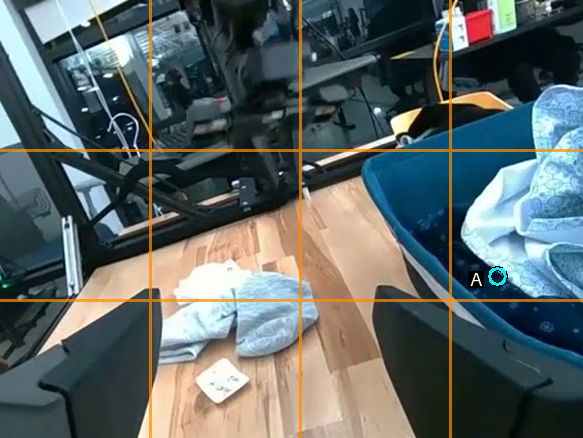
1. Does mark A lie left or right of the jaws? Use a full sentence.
From the hand's current position, mark A is to the right.
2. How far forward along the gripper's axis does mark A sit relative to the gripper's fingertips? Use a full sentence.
Mark A lies ahead of the gripper tips, along the gripper axis, by 0.108 meters.
